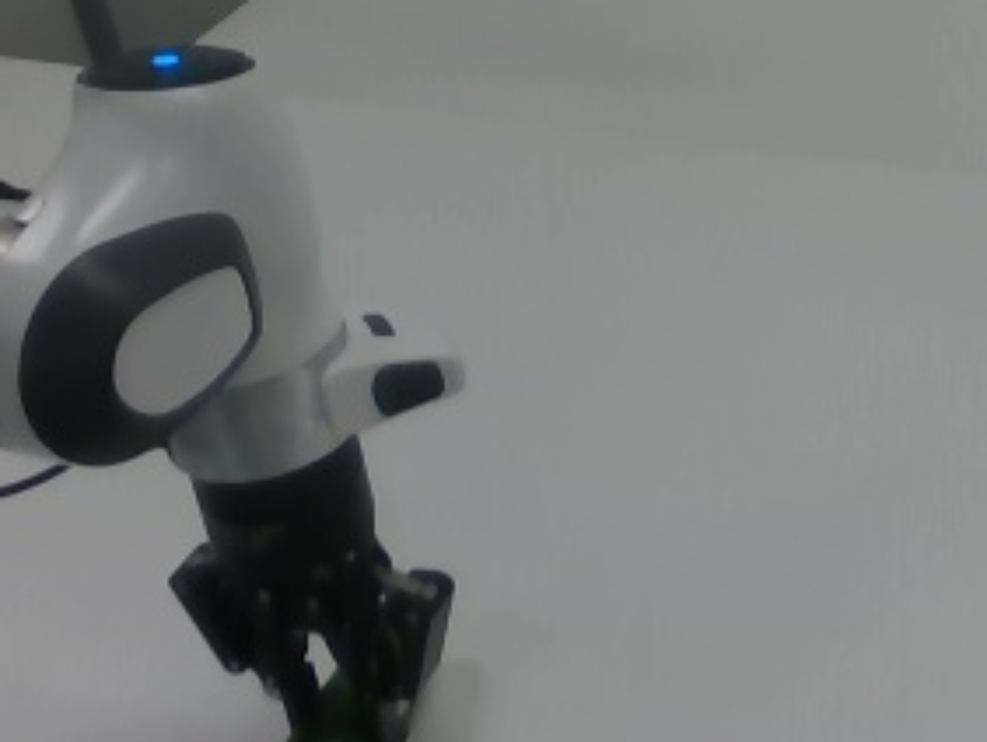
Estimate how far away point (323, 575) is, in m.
0.947
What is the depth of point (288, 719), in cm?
100.7
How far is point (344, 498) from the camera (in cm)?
92.5
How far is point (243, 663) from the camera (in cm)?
99.7
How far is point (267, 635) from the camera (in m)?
0.972
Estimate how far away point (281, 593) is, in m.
0.962
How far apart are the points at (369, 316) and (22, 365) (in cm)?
19.6
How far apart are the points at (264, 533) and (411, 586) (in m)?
0.074
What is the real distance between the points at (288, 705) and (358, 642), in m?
0.061
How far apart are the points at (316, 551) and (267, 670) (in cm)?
10.3
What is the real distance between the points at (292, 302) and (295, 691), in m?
0.227
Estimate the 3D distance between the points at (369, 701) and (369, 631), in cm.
3.3
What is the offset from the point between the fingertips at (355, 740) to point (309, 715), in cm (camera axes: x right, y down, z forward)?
-2.2, -1.2, 0.0
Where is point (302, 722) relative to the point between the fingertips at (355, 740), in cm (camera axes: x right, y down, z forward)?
-2.4, -1.0, -0.6
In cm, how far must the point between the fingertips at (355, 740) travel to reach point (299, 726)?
2.8
